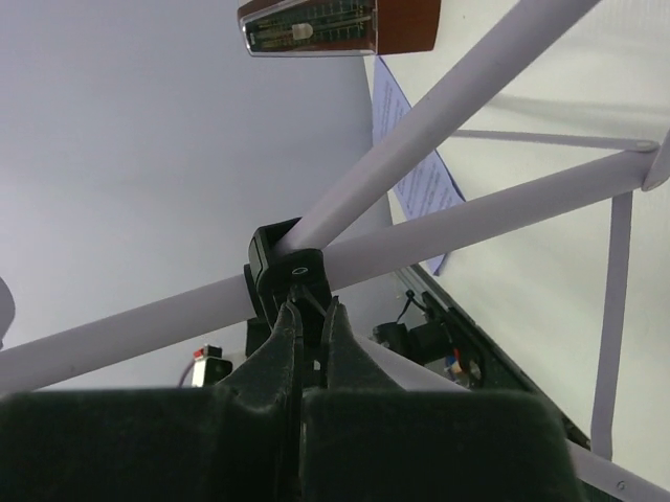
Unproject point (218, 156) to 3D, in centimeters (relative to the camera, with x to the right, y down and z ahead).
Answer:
(-22.2, -18.0, 76.1)

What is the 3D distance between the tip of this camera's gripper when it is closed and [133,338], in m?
0.08

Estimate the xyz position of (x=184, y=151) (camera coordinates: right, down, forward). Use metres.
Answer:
(-0.279, -0.186, 0.744)

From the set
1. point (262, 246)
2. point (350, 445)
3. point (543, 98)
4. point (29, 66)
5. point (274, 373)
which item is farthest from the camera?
point (29, 66)

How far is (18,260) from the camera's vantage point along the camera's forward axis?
2.484 ft

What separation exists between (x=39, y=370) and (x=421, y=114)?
0.18m

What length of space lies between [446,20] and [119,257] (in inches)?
27.72

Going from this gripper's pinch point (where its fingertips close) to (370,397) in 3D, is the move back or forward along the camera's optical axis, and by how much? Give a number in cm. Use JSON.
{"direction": "back", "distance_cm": 11.5}

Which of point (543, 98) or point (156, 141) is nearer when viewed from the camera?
point (543, 98)

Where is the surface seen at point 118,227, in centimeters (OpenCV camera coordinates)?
(-41.5, -4.9, 77.4)

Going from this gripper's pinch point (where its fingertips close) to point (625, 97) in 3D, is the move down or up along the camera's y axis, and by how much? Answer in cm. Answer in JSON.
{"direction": "up", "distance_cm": 11.5}

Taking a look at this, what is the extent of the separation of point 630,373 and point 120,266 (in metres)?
0.82

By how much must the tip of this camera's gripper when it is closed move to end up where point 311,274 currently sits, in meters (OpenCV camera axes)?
(-0.004, -0.011, 0.014)

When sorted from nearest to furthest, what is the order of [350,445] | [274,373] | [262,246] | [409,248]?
[350,445]
[274,373]
[262,246]
[409,248]

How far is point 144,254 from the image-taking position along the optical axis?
31.76 inches

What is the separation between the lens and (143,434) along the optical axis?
0.03 meters

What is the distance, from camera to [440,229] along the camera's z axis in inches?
7.30

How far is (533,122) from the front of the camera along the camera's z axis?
335mm

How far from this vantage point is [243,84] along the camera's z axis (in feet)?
2.37

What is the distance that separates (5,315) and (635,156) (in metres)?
0.43

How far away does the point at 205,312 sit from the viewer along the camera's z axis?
173mm

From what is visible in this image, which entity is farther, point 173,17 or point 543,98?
point 173,17

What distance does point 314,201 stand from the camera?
837 mm

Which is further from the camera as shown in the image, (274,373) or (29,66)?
(29,66)

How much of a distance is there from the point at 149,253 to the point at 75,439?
85.2 centimetres

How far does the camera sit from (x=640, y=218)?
0.26m

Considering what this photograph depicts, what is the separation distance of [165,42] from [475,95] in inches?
27.67
